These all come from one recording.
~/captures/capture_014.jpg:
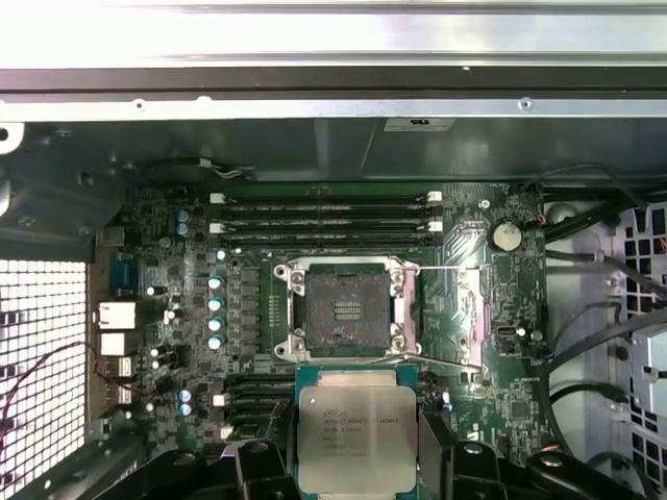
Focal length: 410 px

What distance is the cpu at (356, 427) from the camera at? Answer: Depth: 5.8 inches.
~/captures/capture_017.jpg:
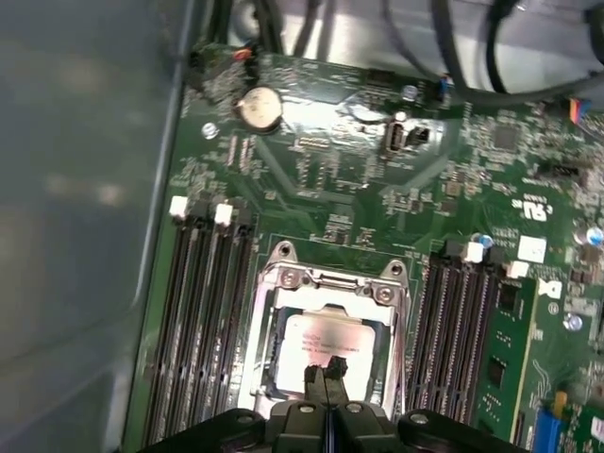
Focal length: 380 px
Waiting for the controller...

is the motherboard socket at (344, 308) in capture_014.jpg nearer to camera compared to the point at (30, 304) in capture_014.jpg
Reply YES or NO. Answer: NO
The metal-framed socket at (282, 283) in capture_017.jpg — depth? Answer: 7.1 inches from the camera.
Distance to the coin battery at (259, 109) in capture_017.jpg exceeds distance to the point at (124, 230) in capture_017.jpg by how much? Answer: Roughly 1.0 inches farther from the camera.
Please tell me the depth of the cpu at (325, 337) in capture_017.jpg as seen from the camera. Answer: It's 7.0 inches away.
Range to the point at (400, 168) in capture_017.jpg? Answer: 7.4 inches or so.
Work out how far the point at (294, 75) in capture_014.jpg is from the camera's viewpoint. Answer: The depth is 5.7 inches.
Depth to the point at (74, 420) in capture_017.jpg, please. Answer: 5.7 inches, roughly.
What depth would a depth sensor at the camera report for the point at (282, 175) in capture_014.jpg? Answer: About 11.0 inches from the camera.
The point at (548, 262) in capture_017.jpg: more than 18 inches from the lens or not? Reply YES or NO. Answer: NO
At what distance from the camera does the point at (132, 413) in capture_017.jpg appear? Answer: About 7.2 inches.
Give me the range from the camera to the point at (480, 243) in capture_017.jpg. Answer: Approximately 7.1 inches.
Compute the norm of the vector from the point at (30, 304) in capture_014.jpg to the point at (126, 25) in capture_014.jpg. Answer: Best guess: 5.7 inches.
